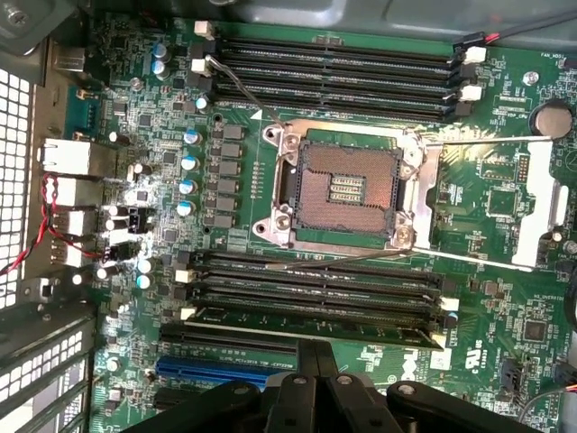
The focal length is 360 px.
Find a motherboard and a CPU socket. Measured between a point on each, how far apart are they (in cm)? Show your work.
Motherboard: at (419, 158), depth ≈ 20.3 cm
CPU socket: at (337, 188), depth ≈ 20.9 cm
Gap across the image ≈ 5.0 cm
Depth gap = 20.9 − 20.3 = 0.6 cm
Distance = √(gap across the image² + depth gap²) = √(5.0² + 0.6²) = 5.0 cm
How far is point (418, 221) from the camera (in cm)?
19.9
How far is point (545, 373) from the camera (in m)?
0.210
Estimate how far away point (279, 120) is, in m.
0.200
